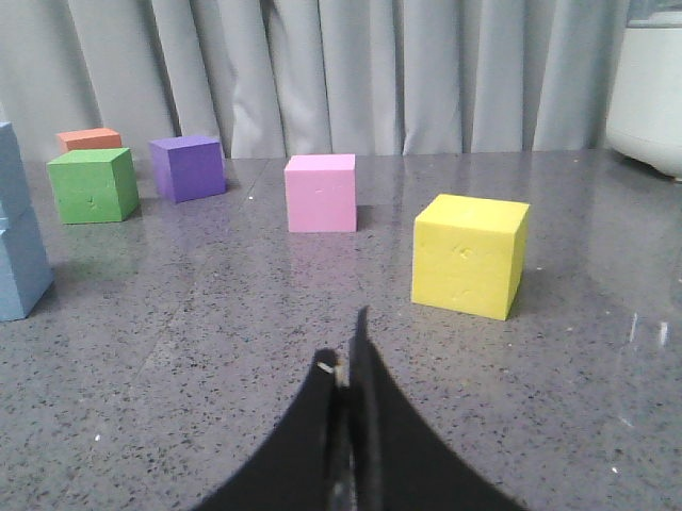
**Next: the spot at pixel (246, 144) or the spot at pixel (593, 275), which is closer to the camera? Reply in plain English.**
Closer: the spot at pixel (593, 275)

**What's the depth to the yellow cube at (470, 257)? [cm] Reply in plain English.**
Around 32.4 cm.

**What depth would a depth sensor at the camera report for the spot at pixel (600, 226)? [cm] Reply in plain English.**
The depth is 47.6 cm.

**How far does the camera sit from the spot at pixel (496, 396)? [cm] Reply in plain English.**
The depth is 26.2 cm.

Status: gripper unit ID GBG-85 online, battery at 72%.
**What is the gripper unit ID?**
The gripper unit ID is GBG-85.

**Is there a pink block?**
Yes, there is a pink block on the countertop.

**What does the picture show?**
Several colored blocks sit on a speckled dark countertop in front of a pale curtain, with a dark gripper in the foreground and a white object at the upper right.

